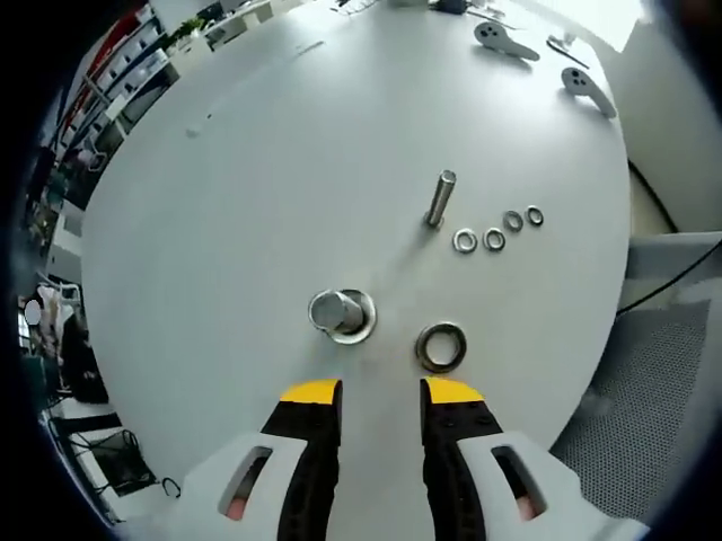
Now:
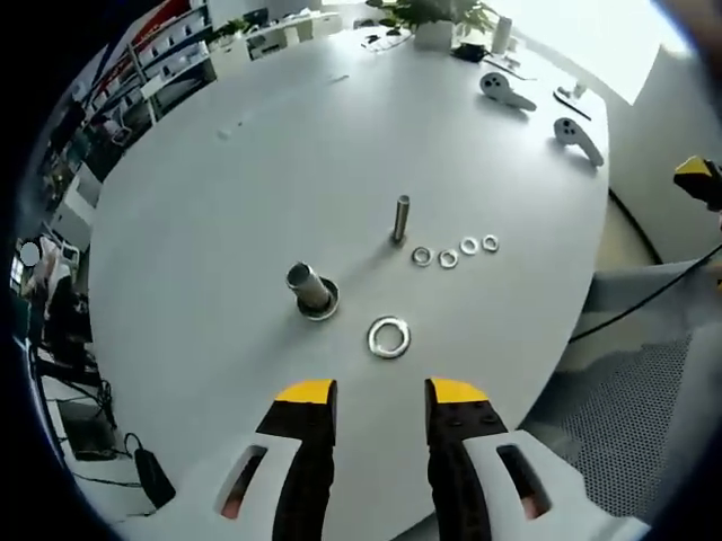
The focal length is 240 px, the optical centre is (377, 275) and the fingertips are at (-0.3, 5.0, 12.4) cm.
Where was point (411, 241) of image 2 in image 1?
[448, 223]
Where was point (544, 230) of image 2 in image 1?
[579, 194]
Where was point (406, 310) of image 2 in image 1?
[457, 309]
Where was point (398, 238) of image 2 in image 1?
[435, 222]
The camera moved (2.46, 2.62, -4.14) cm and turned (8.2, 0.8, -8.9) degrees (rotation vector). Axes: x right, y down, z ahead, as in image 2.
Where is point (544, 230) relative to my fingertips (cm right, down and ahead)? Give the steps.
Same point in image 1: (579, 194)
Lens distortion: too large to triangulate
Depth ≈ 23.4 cm
Right of the camera ≈ 20.1 cm
Down from the camera ≈ -5.4 cm
From the fingertips = (right, down, depth) - fingertips = (20.1, -5.4, 23.4) - (-0.3, 5.0, 12.4) = (20.4, -10.4, 11.0) cm
Would the fingertips close on that exact spot? no
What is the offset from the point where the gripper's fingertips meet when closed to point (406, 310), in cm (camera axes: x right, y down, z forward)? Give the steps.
Same point in image 1: (457, 309)
Lens distortion: small
Without the rotation = (457, 309) rotated by (-8.2, -0.8, 8.9) degrees = (447, 357)
Shift in y = 357 - 310 = 47 px
Pixels from centre = 357 - 275 = 82 px
Depth = (focal length × move down - pixels from centre × move ahead) / shift = (240 × 2.62 - 82 × (-4.14)) / 47 = (628.8 - (-339.48)) / 47 = 968.28 / 47 = 20.6 cm
Right of the camera = (x - centre x) × depth / focal length = (406 - 377) × 20.6 / 240 = 2.5 cm
Down from the camera = (y - centre y) × depth / focal length = (310 - 275) × 20.6 / 240 = 3.0 cm
From the fingertips = (right, down, depth) - fingertips = (2.5, 3.0, 20.6) - (-0.3, 5.0, 12.4) = (2.8, -2.0, 8.2) cm
Would the fingertips close on that exact spot? no
